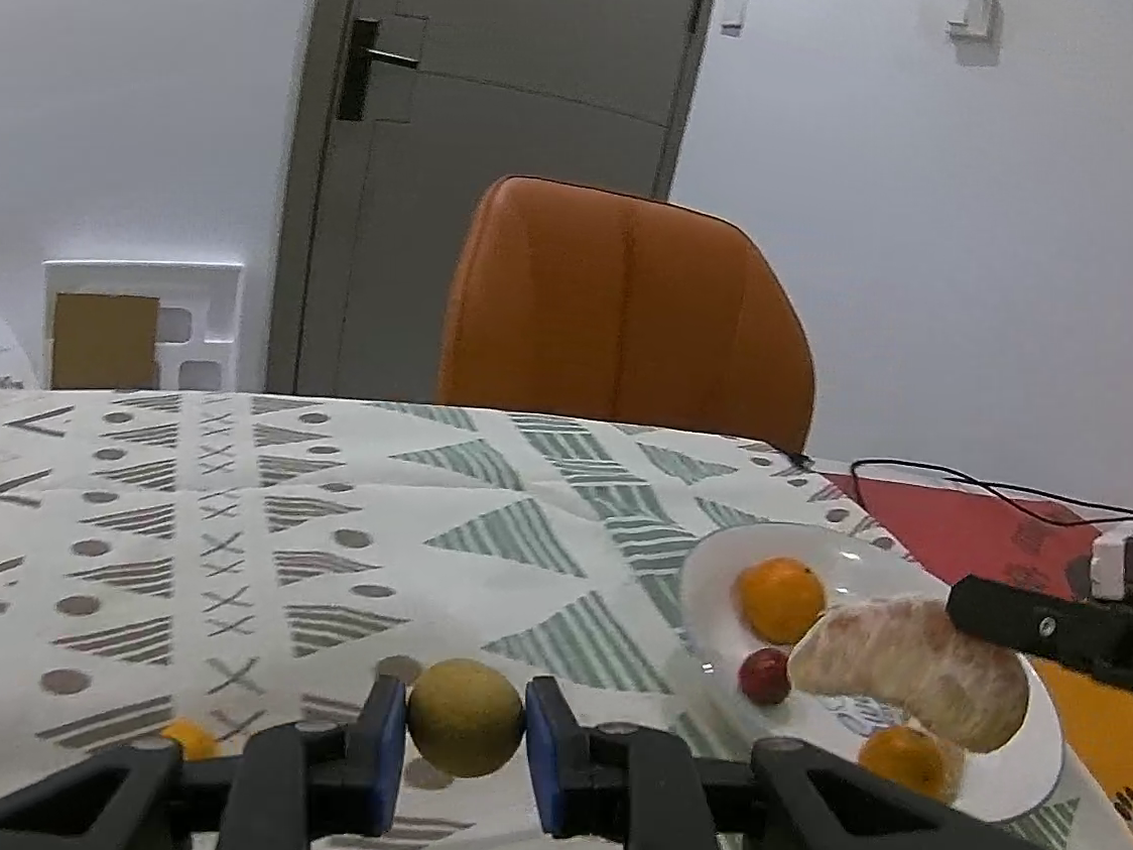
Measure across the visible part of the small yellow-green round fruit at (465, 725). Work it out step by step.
Actual size ~ 2.2 cm
Edge pixels: (465, 659), (465, 776)
Apparent size = 776 - 659 = 117 px
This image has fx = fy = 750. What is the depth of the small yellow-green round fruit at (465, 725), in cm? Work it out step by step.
Distance from the camera = focal length * actual size / apparent size = 750 * 2.2 / 117 = 14.1 cm
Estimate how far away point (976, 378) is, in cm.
87.8
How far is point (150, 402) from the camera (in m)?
0.452
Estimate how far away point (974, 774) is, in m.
0.268
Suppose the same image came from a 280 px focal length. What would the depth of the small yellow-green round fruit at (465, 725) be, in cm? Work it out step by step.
Distance from the camera = focal length * actual size / apparent size = 280 * 2.2 / 117 = 5.3 cm
